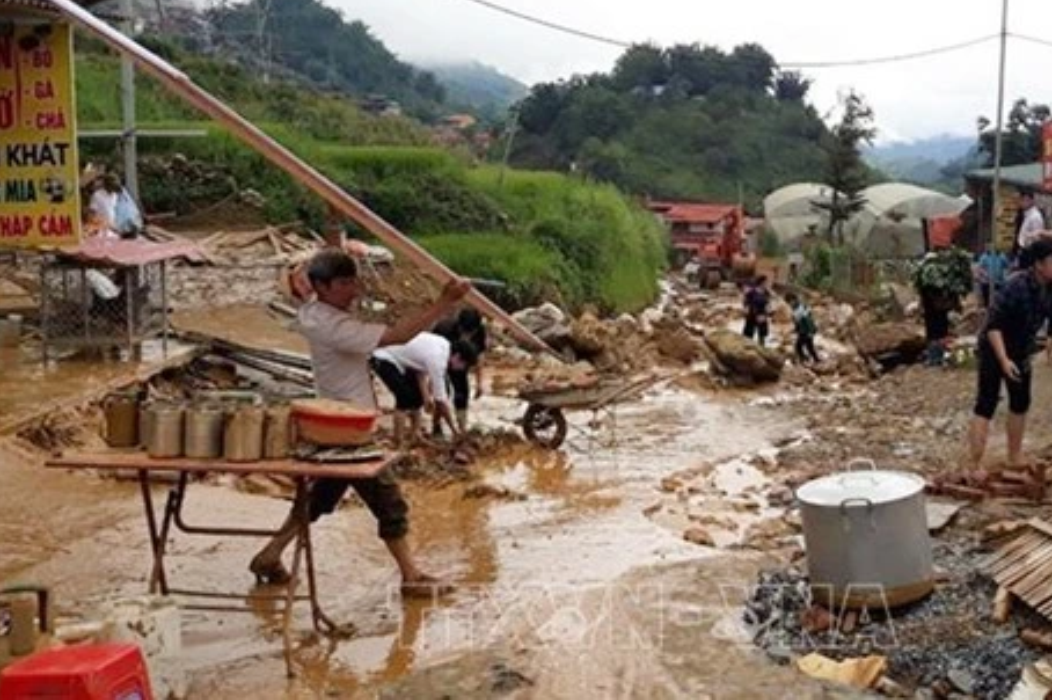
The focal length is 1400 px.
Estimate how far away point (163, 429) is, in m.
6.910
